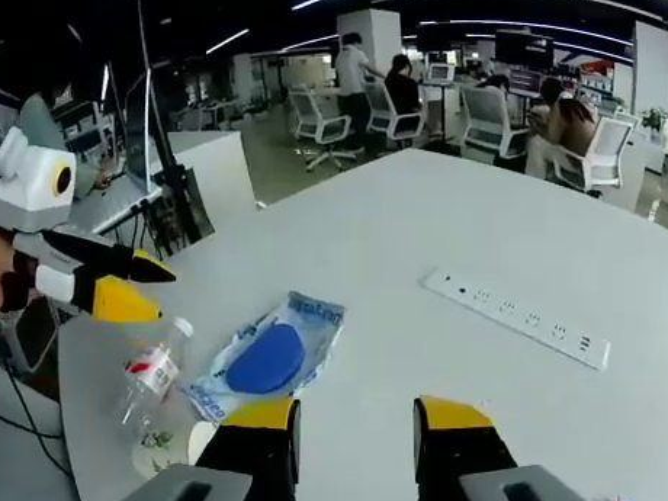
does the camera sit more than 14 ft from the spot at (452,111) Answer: no
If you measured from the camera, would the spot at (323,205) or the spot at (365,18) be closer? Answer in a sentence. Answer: The spot at (323,205) is nearer the lens.
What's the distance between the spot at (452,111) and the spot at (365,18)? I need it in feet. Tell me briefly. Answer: 9.8 ft
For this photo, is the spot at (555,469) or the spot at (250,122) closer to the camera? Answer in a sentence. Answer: It looks like the spot at (555,469) is nearer.
